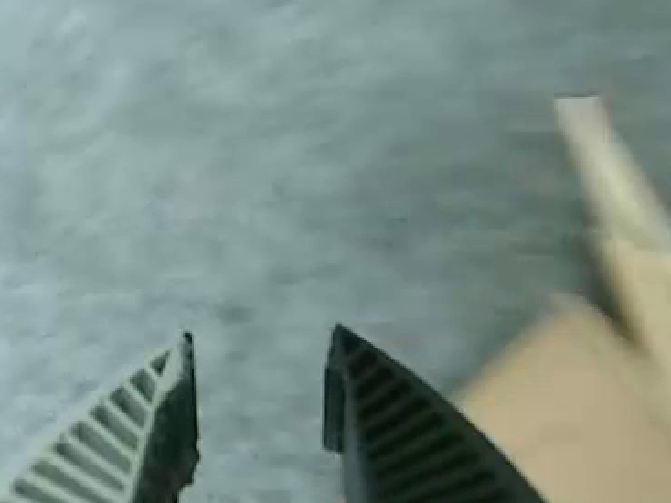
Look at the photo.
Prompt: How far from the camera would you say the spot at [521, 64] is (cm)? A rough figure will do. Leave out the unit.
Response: 23

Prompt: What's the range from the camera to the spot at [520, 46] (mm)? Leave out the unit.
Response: 226

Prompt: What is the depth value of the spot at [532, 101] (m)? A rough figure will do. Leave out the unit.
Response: 0.23

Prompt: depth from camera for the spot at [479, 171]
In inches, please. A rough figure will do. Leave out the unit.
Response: 9

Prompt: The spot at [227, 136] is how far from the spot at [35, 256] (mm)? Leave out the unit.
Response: 60

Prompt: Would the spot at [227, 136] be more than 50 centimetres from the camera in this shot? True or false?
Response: False

